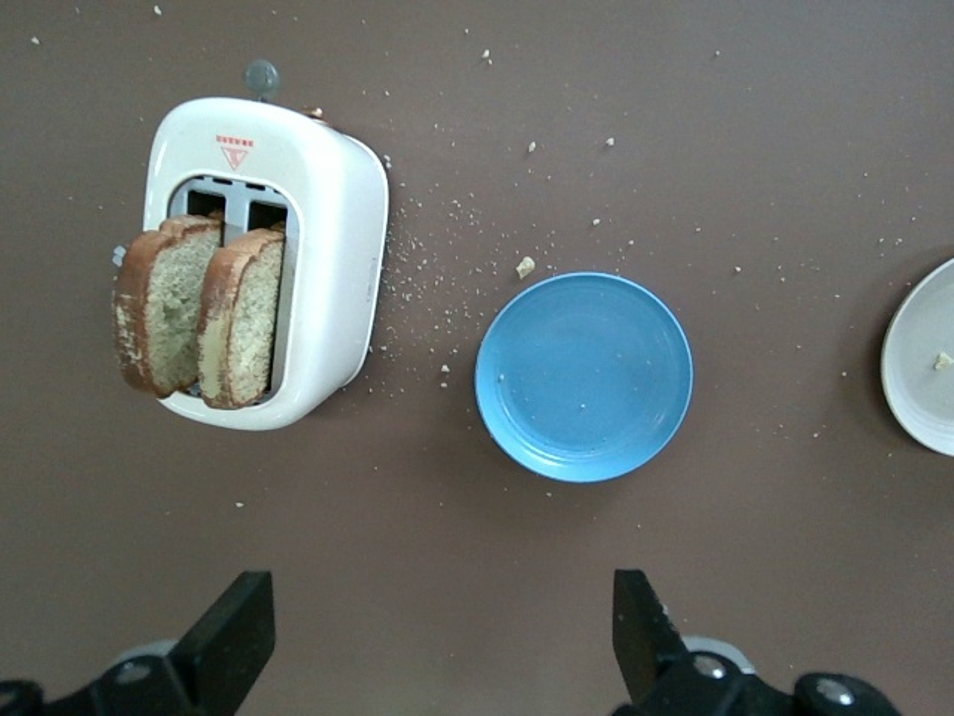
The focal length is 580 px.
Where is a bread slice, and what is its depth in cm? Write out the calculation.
Position in the image: (157, 290)
Endpoints: (145, 390), (176, 217)
Size in the image = √((176 − 145)² + (390 − 217)²) = 176 px
True size ≈ 10.5 cm
Depth = focal length × true size ÷ size in the image = 580 × 10.5 ÷ 176 = 34.6 cm
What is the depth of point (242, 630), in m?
0.131
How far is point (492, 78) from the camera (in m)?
0.495
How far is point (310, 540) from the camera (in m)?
0.602
